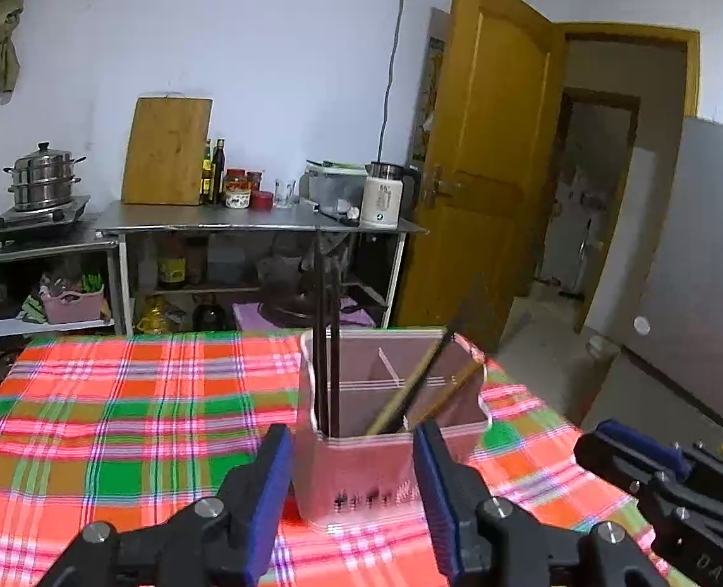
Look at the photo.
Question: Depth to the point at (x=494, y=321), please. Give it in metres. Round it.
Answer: 2.1 m

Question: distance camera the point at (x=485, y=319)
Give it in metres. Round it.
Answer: 2.1 m

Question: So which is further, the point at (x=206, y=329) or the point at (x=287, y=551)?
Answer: The point at (x=206, y=329)

